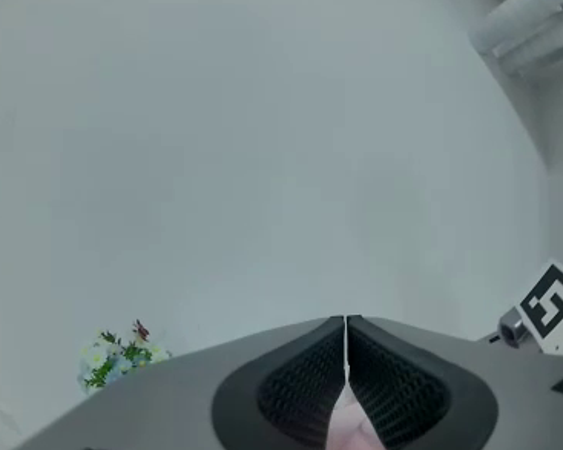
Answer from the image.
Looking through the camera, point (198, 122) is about 49.4 centimetres away.
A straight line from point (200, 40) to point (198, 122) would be 22.9 centimetres long.
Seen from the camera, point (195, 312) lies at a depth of 49.2 centimetres.
